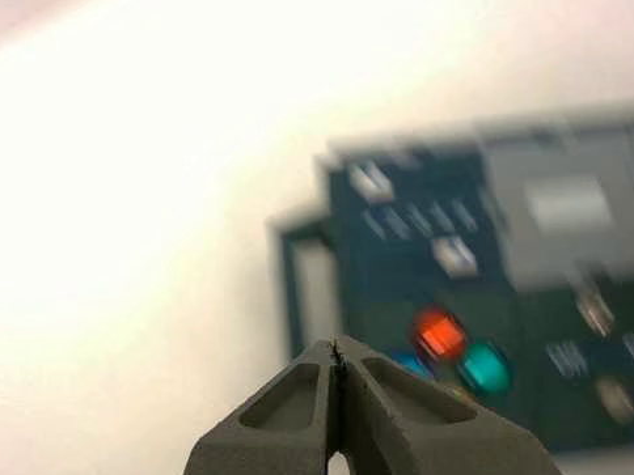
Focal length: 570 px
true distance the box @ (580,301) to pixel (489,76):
24 cm.
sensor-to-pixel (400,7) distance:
54 cm.
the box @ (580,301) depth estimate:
37 cm.
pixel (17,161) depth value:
51 cm.
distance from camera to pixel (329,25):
53 cm.
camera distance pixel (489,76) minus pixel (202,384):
7 cm.
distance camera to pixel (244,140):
50 cm.
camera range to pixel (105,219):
49 cm.
